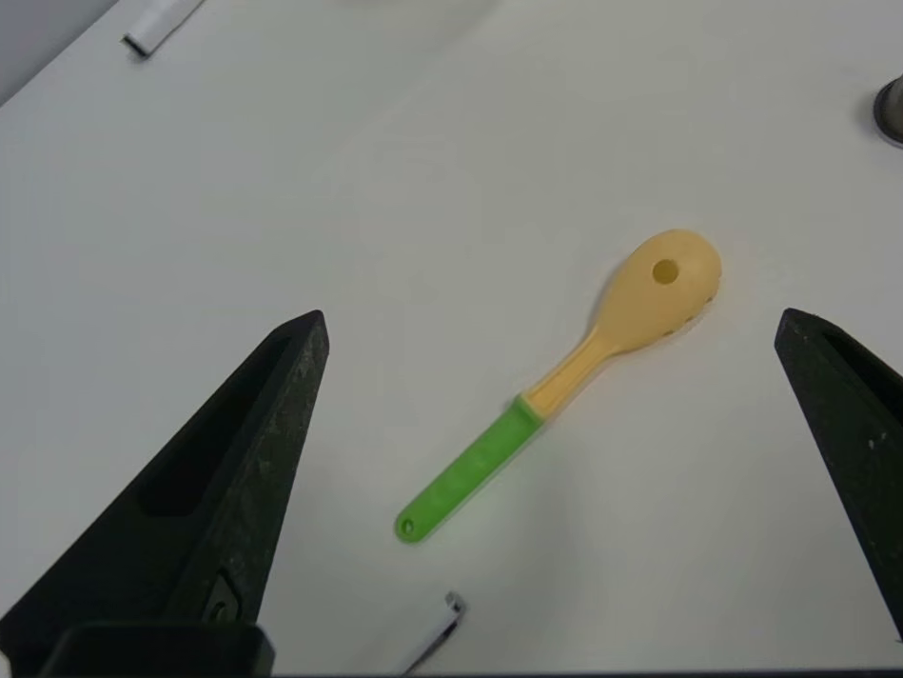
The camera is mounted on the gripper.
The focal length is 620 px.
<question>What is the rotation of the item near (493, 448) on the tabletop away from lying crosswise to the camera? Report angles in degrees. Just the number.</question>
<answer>40</answer>
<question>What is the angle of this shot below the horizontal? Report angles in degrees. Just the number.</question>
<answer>64</answer>
